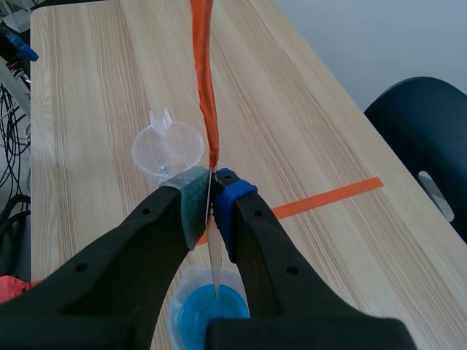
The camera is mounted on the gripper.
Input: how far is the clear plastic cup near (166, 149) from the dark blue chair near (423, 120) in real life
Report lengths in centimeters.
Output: About 47.7 centimetres
